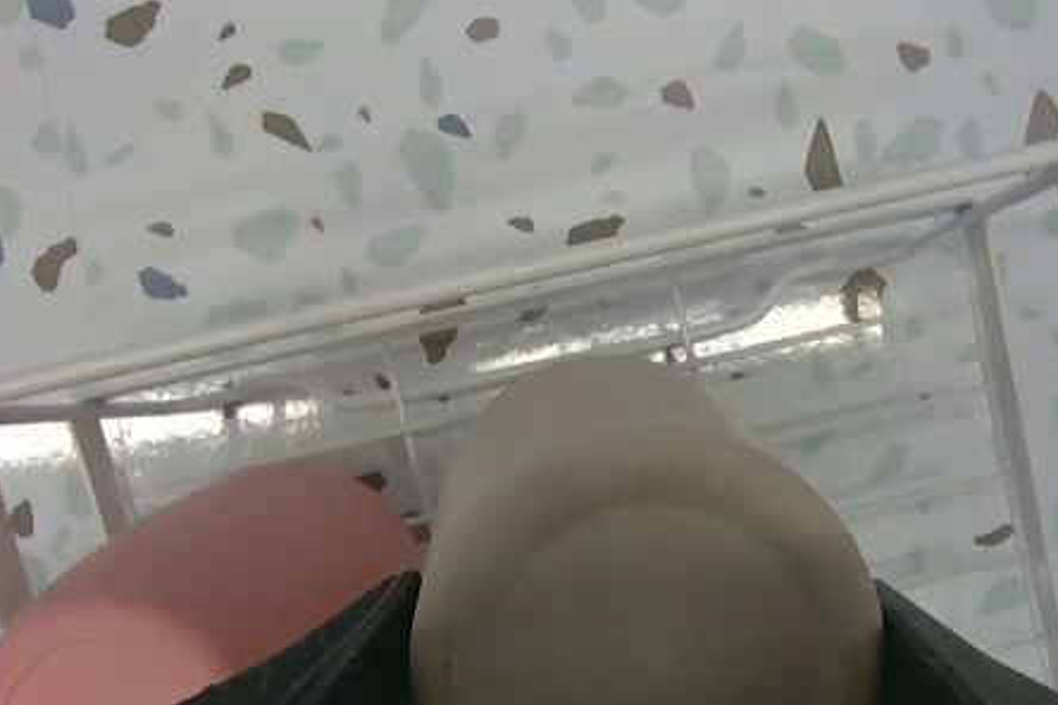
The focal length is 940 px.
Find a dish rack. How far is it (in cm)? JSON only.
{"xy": [789, 303], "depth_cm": 31.4}
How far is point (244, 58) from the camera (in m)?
0.297
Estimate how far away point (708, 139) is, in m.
0.306
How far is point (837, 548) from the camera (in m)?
0.119
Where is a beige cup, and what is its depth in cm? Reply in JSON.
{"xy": [646, 632], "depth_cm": 11.8}
